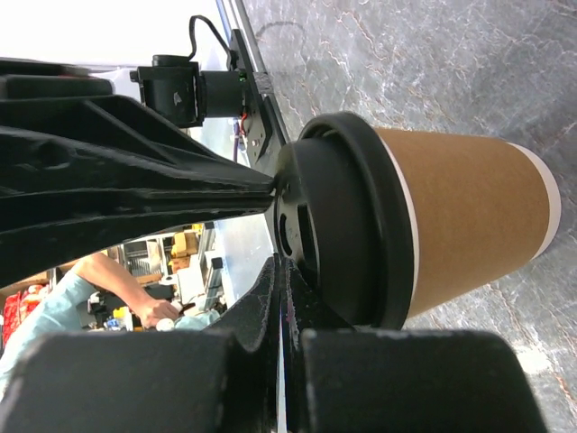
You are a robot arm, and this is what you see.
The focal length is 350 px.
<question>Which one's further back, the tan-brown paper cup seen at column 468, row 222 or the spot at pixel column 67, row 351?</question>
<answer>the tan-brown paper cup seen at column 468, row 222</answer>
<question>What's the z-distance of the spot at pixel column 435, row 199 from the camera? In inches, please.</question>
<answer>approximately 4.3 inches</answer>
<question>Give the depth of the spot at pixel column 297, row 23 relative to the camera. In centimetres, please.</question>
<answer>approximately 34.2 centimetres</answer>
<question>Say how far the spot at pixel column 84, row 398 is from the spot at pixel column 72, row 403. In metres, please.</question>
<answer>approximately 0.001 metres</answer>
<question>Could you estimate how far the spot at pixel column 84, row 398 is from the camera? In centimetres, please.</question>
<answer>approximately 3.0 centimetres</answer>
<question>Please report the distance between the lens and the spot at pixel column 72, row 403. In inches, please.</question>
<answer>approximately 1.2 inches</answer>
